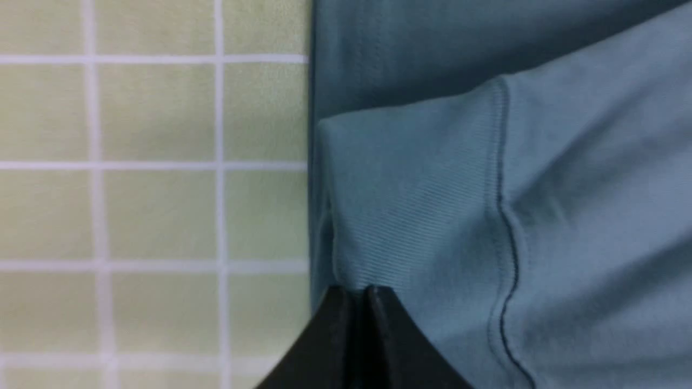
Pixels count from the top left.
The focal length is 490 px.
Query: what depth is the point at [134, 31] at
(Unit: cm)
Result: About 17.6 centimeters
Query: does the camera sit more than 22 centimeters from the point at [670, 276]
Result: No
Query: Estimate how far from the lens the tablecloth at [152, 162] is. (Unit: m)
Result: About 0.180 meters
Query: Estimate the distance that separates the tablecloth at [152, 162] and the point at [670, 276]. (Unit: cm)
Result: About 19.0 centimeters
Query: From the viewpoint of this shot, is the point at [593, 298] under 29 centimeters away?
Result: Yes
